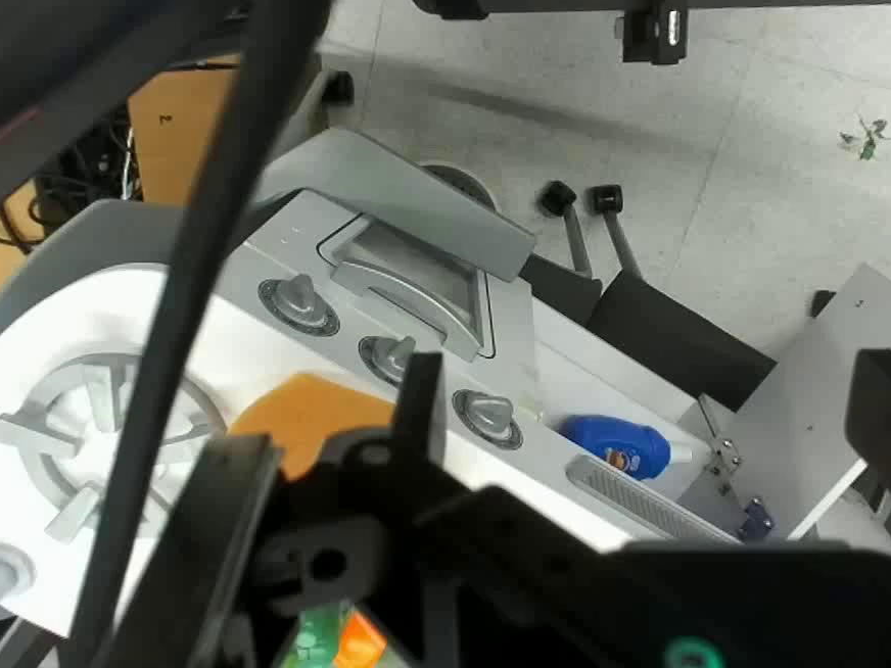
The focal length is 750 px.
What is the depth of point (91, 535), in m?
0.50
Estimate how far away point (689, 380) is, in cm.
92.9
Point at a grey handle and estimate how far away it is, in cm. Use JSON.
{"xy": [357, 276], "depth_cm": 56.5}
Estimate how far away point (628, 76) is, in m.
1.27
